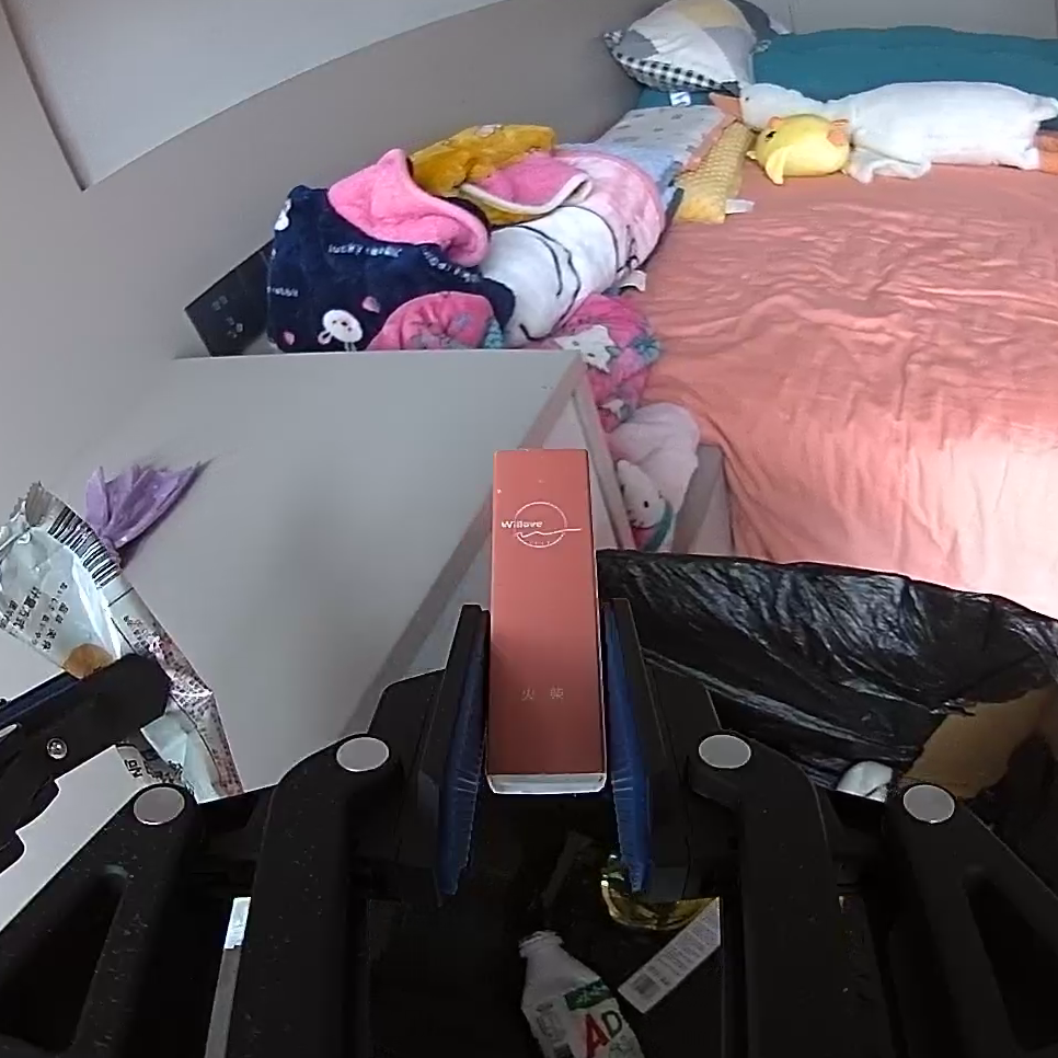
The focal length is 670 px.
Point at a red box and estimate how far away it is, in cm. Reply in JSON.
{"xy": [548, 713], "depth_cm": 10.1}
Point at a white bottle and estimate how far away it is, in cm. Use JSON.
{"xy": [573, 1014], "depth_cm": 33.3}
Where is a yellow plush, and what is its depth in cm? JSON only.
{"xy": [797, 144], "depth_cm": 120.1}
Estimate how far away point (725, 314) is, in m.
0.910
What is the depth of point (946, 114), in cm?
109.3
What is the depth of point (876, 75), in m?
1.289
